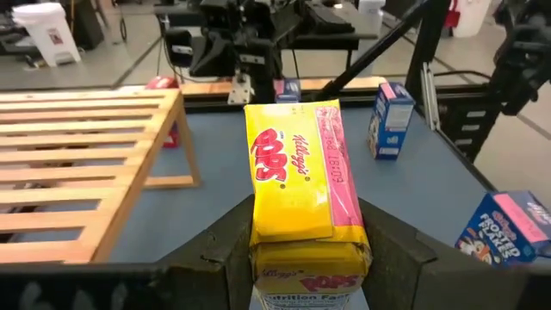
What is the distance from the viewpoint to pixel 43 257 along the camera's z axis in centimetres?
17.6

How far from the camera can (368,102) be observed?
0.666 meters

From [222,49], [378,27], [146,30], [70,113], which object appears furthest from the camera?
[146,30]

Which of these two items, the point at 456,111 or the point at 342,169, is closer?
the point at 342,169

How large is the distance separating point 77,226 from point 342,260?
7.88 inches

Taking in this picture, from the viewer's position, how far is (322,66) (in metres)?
2.898

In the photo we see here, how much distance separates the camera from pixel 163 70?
10.187 feet

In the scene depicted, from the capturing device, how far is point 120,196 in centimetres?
21.8

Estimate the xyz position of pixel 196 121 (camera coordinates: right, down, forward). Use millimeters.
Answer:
(-181, -80, 624)

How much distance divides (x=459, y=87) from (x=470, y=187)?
14.59 inches

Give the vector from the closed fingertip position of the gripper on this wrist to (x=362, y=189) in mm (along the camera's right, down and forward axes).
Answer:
(129, 32, 345)

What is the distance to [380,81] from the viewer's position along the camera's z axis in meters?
0.773

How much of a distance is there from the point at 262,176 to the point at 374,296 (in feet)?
0.165

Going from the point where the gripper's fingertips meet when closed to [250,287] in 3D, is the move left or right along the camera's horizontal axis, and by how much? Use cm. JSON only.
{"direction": "left", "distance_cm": 1.9}

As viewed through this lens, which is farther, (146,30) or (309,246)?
(146,30)

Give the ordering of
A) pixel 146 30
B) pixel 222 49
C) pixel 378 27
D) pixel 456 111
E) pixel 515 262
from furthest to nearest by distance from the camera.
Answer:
pixel 146 30 → pixel 378 27 → pixel 456 111 → pixel 222 49 → pixel 515 262

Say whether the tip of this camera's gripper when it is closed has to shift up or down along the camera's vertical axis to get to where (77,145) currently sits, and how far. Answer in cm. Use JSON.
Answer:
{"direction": "up", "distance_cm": 3.2}

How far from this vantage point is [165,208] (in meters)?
0.425

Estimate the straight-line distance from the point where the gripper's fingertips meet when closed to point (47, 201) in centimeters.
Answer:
21.8

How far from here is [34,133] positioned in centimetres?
30.0

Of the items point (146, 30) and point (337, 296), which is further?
point (146, 30)

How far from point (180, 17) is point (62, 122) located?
0.780m

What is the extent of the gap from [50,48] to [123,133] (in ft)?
13.045

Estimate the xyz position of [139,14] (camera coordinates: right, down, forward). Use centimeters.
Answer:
(-246.0, -256.1, 492.9)

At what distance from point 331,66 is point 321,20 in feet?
6.621

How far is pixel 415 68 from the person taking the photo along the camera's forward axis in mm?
624

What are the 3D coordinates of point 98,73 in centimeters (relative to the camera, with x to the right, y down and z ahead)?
(-199.2, -93.5, 307.0)
